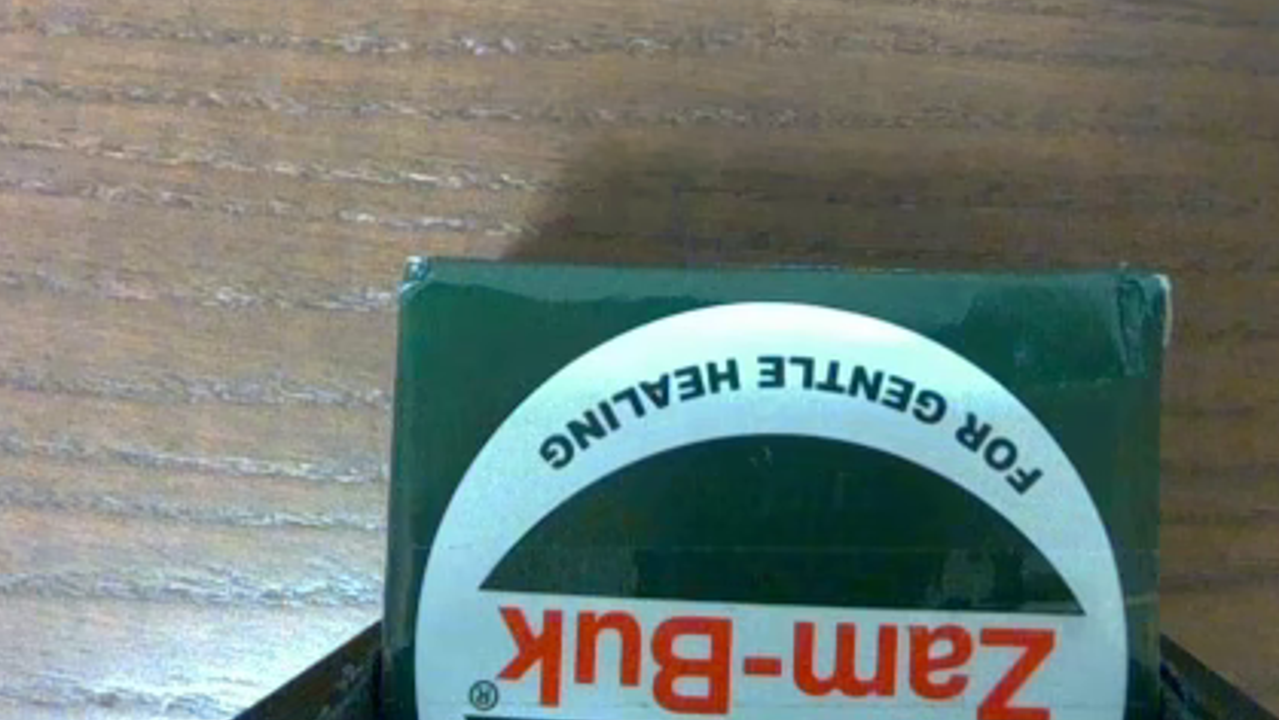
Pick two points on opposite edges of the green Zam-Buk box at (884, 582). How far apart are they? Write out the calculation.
Actual size ≈ 6.0 cm
Opposite edges: (388, 573), (1154, 587)
Apparent size = √((1154 - 388)² + (587 - 573)²) = 766 px
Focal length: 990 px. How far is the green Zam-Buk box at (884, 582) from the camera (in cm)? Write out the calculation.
Distance = focal length × actual size / apparent size = 990 × 6.0 / 766 = 7.8 cm
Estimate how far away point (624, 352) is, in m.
0.078
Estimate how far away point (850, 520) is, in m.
0.077
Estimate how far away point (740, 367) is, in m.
0.078
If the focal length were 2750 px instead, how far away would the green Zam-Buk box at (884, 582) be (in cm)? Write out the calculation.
Distance = focal length × actual size / apparent size = 2750 × 6.0 / 766 = 21.5 cm
